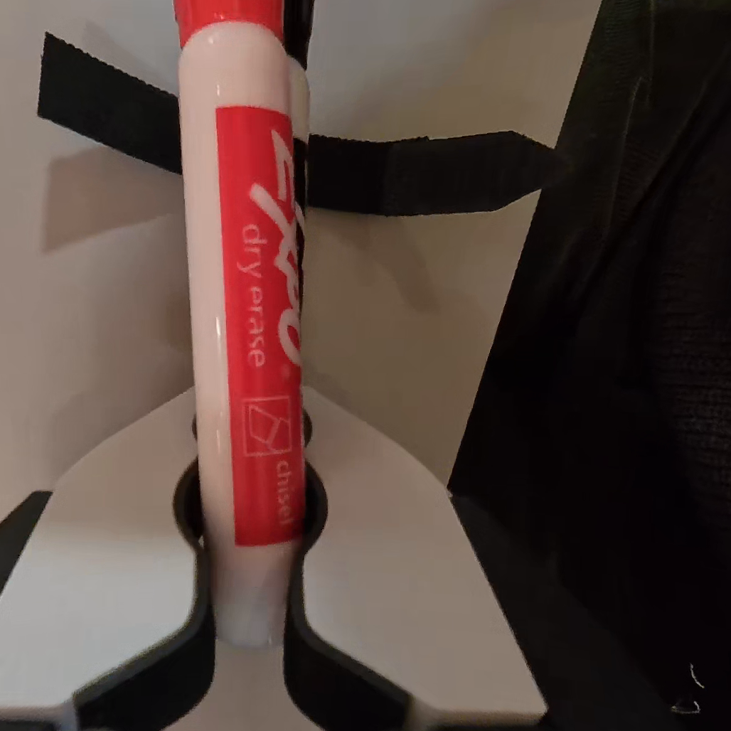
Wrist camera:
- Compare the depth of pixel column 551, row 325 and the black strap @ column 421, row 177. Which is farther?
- pixel column 551, row 325
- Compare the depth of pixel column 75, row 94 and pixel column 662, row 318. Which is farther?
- pixel column 662, row 318
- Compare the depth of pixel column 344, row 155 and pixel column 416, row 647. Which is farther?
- pixel column 344, row 155
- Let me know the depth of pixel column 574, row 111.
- ~31.8 cm
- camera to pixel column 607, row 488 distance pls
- ~30.8 cm
